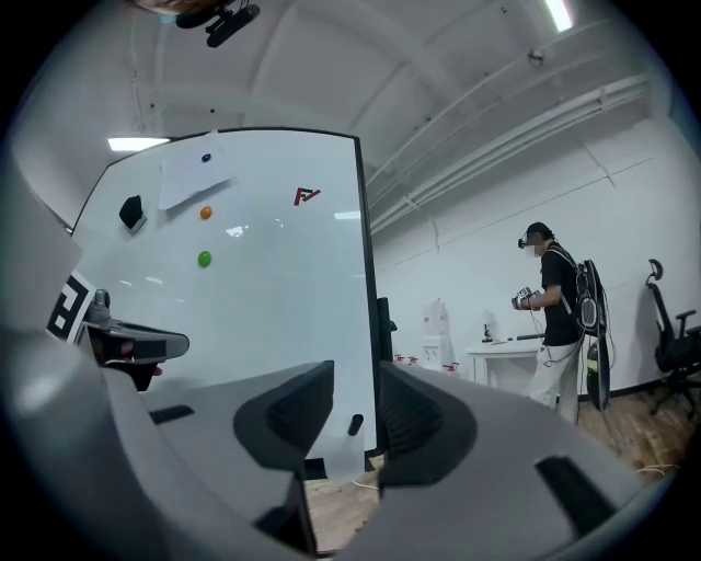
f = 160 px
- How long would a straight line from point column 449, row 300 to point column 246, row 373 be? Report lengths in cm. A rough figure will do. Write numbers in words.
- two hundred forty-seven centimetres
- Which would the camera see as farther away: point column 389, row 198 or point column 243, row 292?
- point column 389, row 198
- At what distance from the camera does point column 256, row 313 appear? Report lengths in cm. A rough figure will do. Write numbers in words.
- twenty-seven centimetres
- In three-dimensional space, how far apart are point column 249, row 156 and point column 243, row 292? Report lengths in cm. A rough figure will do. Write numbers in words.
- forty centimetres
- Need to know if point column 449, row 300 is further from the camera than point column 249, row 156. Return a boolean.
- true
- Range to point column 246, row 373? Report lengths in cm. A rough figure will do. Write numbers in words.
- twenty-four centimetres
